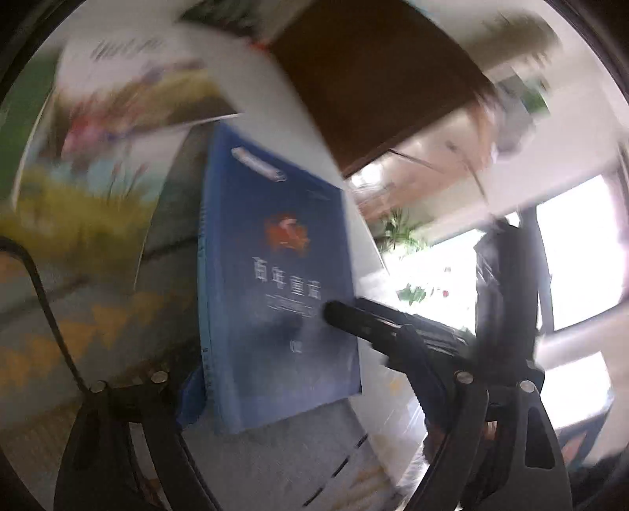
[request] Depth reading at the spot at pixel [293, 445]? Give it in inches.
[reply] 5.3 in
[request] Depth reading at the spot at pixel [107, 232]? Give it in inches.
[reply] 3.9 in
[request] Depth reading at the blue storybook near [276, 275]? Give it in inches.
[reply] 6.4 in
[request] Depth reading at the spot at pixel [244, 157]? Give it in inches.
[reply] 6.9 in
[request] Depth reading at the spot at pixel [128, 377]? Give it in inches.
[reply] 3.5 in
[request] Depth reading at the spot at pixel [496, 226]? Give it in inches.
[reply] 5.3 in
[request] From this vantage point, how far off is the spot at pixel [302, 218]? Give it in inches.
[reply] 7.8 in
